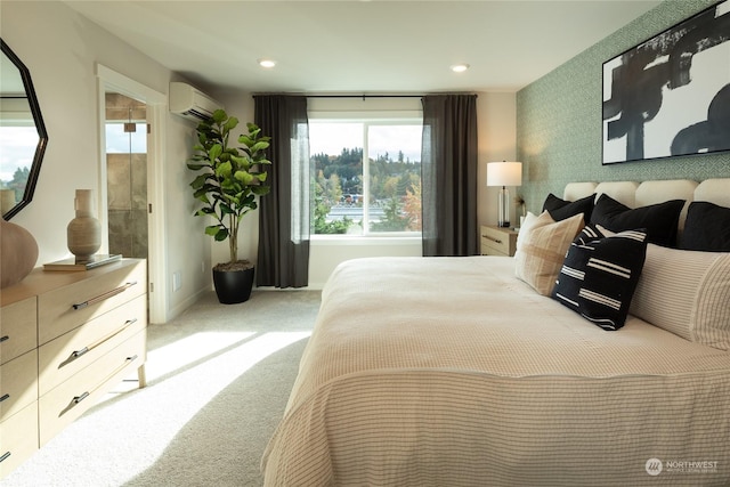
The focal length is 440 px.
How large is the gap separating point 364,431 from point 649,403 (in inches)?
31.6

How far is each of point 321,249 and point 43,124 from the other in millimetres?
3321

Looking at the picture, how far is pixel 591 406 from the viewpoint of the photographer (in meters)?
1.23

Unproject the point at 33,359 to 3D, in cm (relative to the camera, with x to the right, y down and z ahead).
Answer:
(-134, 47, 180)

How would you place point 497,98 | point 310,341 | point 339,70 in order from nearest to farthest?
point 310,341 → point 339,70 → point 497,98

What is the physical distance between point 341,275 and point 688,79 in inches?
88.2

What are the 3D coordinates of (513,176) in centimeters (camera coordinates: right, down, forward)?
(153, -69, 456)

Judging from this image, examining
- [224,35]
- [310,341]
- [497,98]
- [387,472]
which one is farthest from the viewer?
[497,98]

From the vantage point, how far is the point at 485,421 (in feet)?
3.94

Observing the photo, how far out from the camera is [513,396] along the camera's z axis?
1223 mm

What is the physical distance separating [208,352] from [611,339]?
9.09 ft

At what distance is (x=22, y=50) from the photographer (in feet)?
7.64

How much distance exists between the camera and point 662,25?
8.96 feet

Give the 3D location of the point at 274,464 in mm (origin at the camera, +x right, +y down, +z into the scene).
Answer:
(-249, 608, 1219)

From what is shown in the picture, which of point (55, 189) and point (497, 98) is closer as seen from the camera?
point (55, 189)

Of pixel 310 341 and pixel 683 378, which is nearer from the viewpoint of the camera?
pixel 683 378

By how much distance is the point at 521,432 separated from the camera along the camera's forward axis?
120cm

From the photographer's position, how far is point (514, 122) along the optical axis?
5324 mm

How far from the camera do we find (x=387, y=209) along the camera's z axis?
558cm

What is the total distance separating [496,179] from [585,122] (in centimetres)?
108

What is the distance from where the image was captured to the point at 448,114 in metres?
5.16

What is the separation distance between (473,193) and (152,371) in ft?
12.5

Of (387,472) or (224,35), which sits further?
(224,35)
